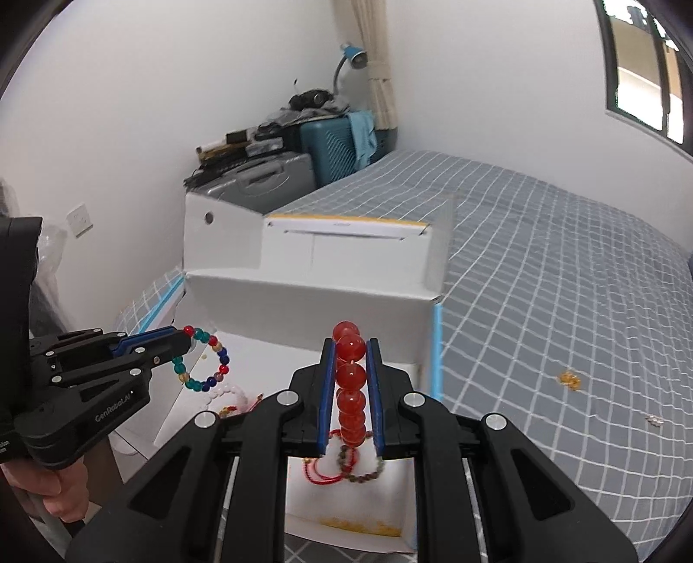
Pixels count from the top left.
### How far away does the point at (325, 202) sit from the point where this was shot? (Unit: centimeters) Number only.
84.6

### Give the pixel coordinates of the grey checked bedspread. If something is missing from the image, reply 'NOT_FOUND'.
(570, 380)

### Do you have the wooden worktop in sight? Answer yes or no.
No

